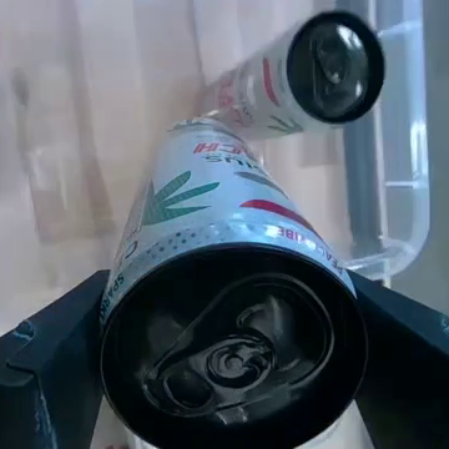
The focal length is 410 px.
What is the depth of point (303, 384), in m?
0.083
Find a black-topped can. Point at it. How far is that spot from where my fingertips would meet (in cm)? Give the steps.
Where the fingertips would meet: pixel (229, 292), depth ≈ 10.9 cm
Black-topped can: pixel (236, 351), depth ≈ 8.1 cm
Forward = object depth - fingertip depth = 8.1 - 10.9 = -2.8 cm
Right of the fingertips ≈ -0.1 cm
Down from the fingertips ≈ 0.7 cm
Total distance = √(forward² + right² + down²) = √((-2.8)² + (-0.1)² + 0.7²) = 2.9 cm
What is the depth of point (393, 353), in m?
0.075
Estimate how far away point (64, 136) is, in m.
0.317
